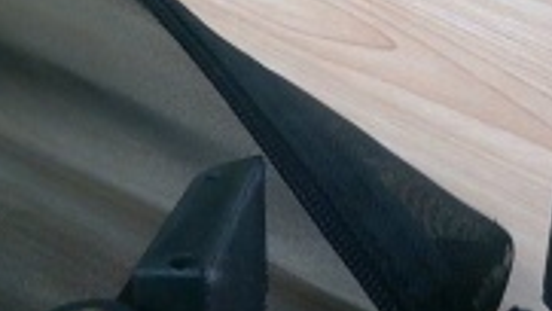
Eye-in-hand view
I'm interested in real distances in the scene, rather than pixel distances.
> Point (126, 120) from point (147, 224), distance? Reply in plain English.
Between point (126, 120) and point (147, 224), the distance is 0.032m.
> what is distance of point (126, 120) to the camera
Reply in plain English.
Point (126, 120) has a depth from the camera of 0.190m.
> Measure the straight-line distance from point (419, 144) to point (35, 80). Reply in plain English.
The actual distance between point (419, 144) and point (35, 80) is close to 0.113m.
> What distance is point (147, 224) from the camera at? Reply in plain English.
In camera coordinates, point (147, 224) has a depth of 0.176m.
> Point (523, 236) — depth? Reply in plain English.
In this image, the depth of point (523, 236) is roughly 0.168m.
> What distance separates point (35, 80) from the camera? Reply in plain English.
The range from the camera to point (35, 80) is 0.201m.
